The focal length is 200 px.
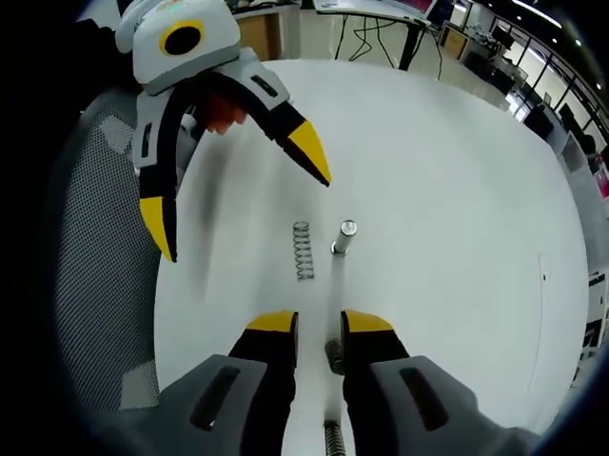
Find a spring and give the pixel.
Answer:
(330, 436)

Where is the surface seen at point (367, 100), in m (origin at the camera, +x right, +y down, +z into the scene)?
(0.092, -0.208, 0.279)

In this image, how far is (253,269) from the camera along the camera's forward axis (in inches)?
7.10

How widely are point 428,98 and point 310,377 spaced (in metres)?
0.485

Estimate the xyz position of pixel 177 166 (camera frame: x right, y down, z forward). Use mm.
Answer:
(-187, -81, 226)

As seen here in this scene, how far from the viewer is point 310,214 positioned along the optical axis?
7.91 inches

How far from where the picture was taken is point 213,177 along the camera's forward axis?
0.221 metres

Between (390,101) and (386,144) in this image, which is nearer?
(386,144)

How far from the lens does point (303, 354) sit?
0.493 feet

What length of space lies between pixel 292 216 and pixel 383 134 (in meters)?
0.173

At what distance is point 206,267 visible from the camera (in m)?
0.180

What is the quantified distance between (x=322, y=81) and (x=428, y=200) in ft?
0.923

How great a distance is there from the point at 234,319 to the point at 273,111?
176 millimetres

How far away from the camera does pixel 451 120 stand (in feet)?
0.900

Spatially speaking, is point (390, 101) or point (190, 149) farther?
point (390, 101)

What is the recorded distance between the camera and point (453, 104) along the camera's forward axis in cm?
30.0

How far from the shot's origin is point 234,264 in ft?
0.596

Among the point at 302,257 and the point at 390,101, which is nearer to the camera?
the point at 302,257
